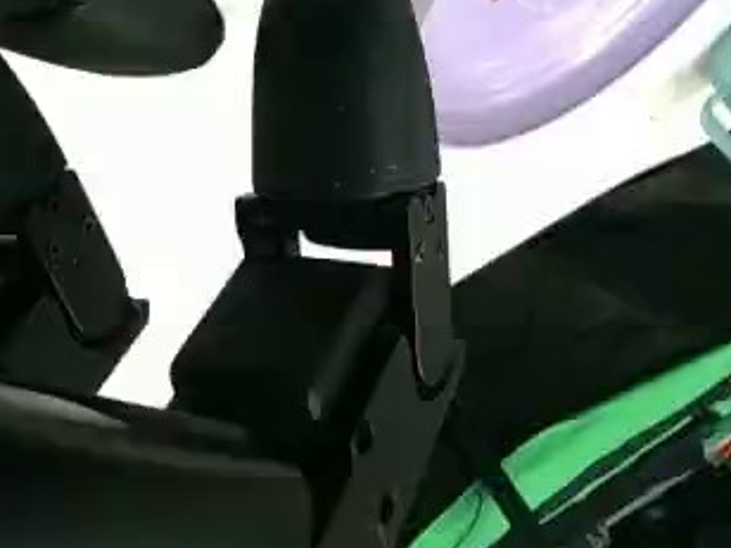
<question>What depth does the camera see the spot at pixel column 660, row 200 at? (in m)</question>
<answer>roughly 1.030 meters</answer>
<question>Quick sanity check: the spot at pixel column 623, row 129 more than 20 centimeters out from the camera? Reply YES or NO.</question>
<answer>YES</answer>
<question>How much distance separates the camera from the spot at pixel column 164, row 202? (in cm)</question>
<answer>roughly 35.1 centimeters</answer>
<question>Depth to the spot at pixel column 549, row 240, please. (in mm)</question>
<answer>roughly 1010 millimeters</answer>
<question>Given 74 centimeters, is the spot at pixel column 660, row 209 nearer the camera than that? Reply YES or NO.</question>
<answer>NO</answer>
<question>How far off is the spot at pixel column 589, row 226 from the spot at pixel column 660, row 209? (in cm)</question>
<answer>roughly 8.0 centimeters</answer>
